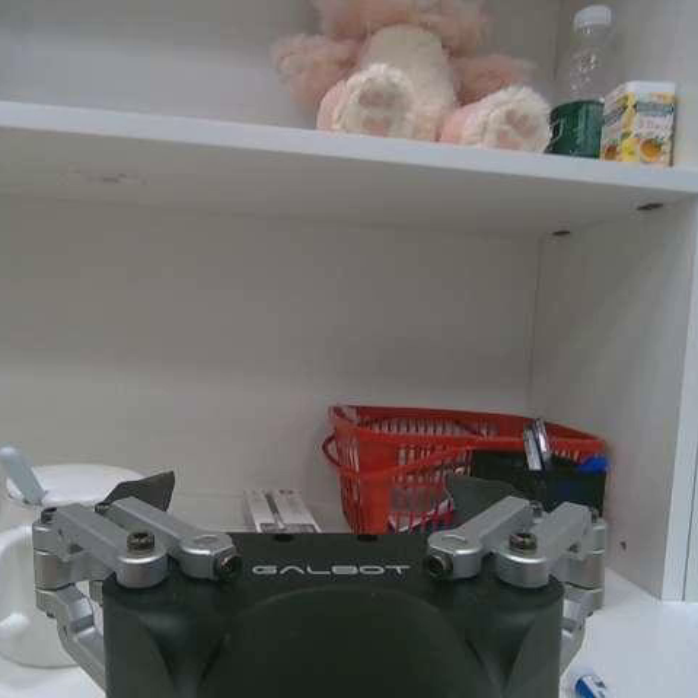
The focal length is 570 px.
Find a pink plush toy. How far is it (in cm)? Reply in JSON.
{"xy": [395, 70], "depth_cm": 43.5}
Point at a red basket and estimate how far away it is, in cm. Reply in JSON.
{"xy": [392, 456], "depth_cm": 49.5}
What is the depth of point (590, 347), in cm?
57.6
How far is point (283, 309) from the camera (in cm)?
66.0
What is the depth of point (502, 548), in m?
0.124
